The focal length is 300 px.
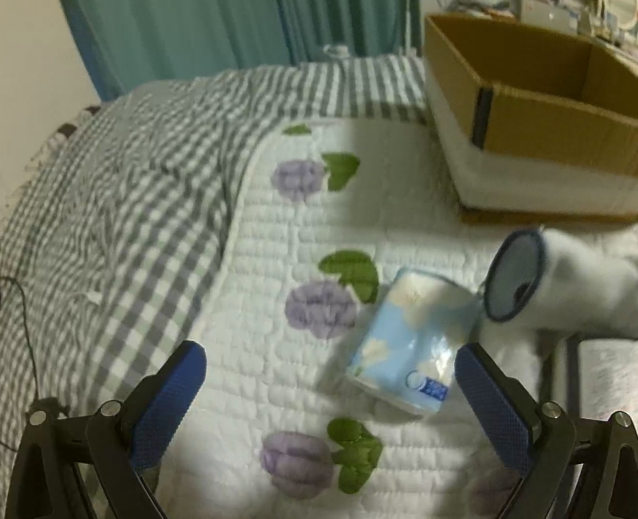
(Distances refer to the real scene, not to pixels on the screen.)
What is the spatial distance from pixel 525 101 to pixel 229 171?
0.810 ft

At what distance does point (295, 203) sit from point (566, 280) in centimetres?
19.1

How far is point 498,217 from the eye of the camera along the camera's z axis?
18.8cm

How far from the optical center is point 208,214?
24.7 cm

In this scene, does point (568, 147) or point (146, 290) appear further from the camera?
point (146, 290)

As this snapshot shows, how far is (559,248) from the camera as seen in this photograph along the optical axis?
0.319 ft

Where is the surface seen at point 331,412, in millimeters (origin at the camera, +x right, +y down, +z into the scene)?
(7, 87, 156)

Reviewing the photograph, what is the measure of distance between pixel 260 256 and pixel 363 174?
0.340 ft

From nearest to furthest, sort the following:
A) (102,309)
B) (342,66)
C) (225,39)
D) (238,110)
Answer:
(102,309) < (238,110) < (342,66) < (225,39)

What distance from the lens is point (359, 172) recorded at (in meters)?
0.236

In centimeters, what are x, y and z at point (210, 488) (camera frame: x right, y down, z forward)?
(-6.6, 13.5, 13.2)

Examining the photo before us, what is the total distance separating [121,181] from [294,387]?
0.264 m

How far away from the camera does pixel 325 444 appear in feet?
0.480

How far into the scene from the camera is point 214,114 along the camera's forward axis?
0.352m

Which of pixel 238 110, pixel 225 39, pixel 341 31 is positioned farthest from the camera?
pixel 341 31

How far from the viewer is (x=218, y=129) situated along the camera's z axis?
1.066ft

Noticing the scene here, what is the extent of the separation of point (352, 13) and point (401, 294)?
83.34 inches

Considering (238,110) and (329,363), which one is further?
(238,110)

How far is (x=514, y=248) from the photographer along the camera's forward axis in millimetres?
121

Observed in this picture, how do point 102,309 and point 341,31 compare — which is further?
point 341,31

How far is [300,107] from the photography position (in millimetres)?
324

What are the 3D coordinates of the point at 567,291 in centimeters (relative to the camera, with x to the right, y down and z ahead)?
(11.0, 1.4, 10.0)

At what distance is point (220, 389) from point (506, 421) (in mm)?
159
